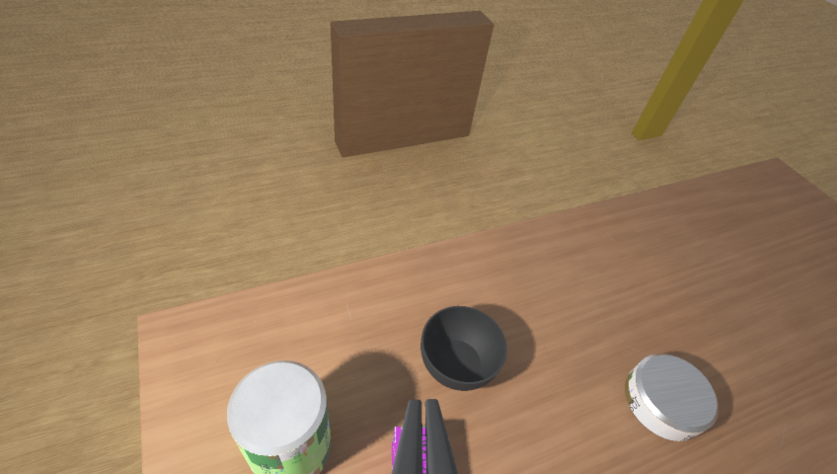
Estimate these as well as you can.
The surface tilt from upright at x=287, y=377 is 90 deg.
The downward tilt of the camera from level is 48 deg.
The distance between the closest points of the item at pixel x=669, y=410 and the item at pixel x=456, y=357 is 6 inches.
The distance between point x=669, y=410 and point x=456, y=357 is 9 inches.
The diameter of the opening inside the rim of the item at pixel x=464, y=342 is 3 inches.
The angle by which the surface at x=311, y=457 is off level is 90 deg.
